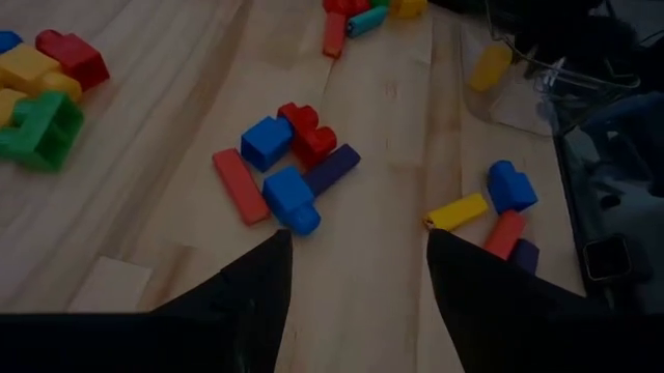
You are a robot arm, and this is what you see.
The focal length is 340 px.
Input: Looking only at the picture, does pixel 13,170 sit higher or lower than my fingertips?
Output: higher
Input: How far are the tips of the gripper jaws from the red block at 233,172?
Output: approx. 231 millimeters
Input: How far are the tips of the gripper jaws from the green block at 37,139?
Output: approx. 297 millimeters
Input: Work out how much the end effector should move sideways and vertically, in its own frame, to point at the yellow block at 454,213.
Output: 117 millimeters right, 90 millimeters down
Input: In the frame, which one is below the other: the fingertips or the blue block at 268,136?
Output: the fingertips
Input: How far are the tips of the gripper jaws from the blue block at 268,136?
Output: approx. 235 millimeters
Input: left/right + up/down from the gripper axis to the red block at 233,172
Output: 105 millimeters left, 36 millimeters down
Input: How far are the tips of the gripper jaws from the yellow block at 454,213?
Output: approx. 273 millimeters
